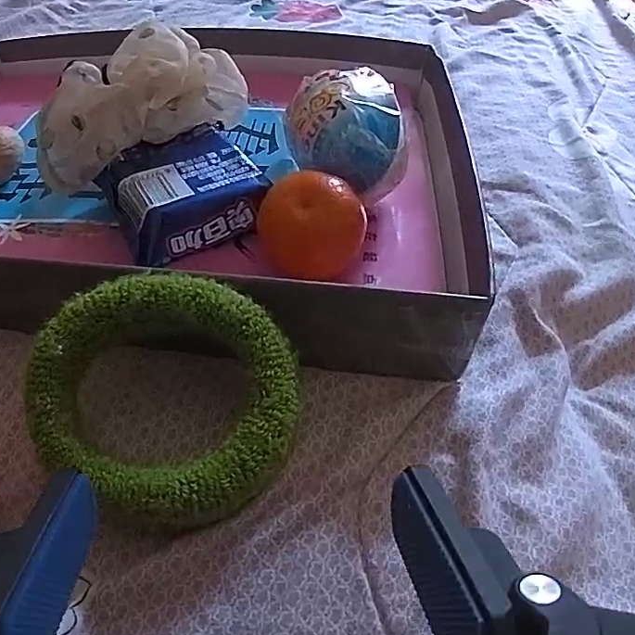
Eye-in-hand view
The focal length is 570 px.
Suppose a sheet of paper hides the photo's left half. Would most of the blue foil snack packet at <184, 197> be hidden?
yes
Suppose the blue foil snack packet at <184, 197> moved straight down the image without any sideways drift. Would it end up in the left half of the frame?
yes
